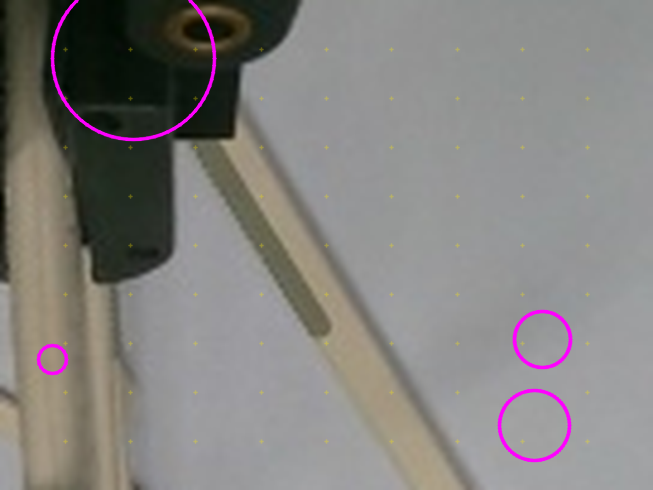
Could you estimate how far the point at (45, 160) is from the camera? 87 millimeters.
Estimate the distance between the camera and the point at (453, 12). 204 millimeters.
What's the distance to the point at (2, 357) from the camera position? 240 millimeters.
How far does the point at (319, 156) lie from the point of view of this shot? 219 millimeters.
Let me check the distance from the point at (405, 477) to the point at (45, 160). 198 millimeters.
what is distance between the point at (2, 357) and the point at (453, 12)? 128 millimeters.
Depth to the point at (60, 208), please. 88 millimeters.
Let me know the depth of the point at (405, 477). 268 millimeters.
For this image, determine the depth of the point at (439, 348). 248 millimeters.
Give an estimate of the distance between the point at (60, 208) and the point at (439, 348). 168 millimeters.
